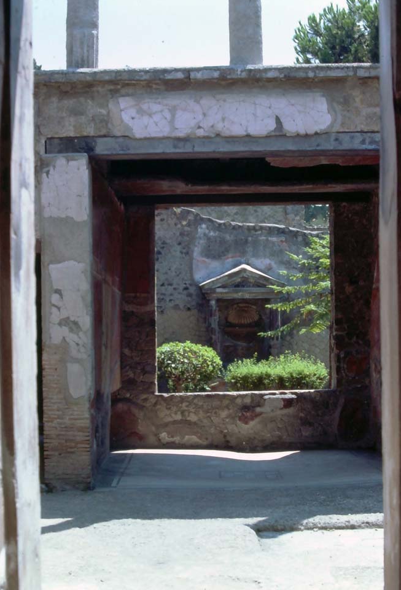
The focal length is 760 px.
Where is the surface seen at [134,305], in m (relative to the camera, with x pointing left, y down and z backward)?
(0.71, 0.11, -8.13)

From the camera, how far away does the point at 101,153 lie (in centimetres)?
582

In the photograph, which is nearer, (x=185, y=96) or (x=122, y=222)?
(x=185, y=96)

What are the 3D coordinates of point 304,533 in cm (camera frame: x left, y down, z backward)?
(-62, 143, -453)

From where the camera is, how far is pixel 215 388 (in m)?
13.3

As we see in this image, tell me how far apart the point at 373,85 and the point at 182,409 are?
386 centimetres

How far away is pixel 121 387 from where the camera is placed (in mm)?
8017

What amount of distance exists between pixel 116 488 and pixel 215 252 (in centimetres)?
1258

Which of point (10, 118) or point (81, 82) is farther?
point (81, 82)

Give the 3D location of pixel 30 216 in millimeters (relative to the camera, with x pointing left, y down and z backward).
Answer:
(483, -223, -2147)

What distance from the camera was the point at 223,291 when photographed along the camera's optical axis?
57.6ft

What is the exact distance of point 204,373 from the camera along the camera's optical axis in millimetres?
12055

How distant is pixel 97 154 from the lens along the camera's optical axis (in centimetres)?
583

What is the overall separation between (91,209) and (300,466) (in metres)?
3.02

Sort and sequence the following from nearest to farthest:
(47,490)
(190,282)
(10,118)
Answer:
(10,118), (47,490), (190,282)

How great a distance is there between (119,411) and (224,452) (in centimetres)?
119

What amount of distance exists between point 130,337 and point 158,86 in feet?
10.2

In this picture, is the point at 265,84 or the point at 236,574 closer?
the point at 236,574

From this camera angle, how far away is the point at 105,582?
3549mm

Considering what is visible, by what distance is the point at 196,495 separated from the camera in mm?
5568

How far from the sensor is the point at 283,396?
7.93 m

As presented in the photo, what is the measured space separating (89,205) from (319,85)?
2001 millimetres

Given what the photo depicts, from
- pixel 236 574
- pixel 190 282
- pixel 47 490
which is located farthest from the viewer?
pixel 190 282
